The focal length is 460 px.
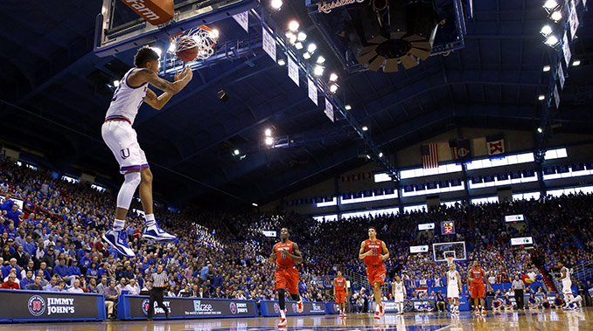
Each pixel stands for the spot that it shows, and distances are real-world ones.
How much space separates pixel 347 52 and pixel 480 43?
11227 mm

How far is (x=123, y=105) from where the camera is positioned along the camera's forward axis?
17.1ft

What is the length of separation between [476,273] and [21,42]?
2106 cm

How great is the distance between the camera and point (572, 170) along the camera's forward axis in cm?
4000

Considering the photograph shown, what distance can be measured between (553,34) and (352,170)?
2753cm

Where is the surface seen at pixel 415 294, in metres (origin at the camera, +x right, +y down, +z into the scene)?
(7.64, 8.34, 29.70)

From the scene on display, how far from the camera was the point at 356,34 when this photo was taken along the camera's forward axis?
15.3 meters

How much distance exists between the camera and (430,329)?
19.6ft

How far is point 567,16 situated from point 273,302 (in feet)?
57.0

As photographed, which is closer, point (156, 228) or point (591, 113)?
point (156, 228)

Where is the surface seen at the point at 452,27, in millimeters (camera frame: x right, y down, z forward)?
(6519, -5771, 19255)

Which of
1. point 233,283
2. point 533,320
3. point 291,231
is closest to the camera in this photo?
point 533,320

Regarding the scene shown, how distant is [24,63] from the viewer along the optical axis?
70.9ft

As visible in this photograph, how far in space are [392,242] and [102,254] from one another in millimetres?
28299

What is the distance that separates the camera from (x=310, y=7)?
17.1 metres

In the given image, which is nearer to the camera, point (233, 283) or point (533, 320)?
point (533, 320)

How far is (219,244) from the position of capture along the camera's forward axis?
3478 cm

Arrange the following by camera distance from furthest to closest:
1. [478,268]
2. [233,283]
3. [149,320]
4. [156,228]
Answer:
[233,283] → [478,268] → [149,320] → [156,228]

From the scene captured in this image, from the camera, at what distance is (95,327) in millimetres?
7107

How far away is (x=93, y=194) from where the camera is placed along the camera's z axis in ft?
89.0

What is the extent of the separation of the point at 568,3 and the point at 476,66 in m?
13.2

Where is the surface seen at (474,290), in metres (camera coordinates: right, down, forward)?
(6.55, 4.60, 16.96)

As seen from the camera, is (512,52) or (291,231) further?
(291,231)
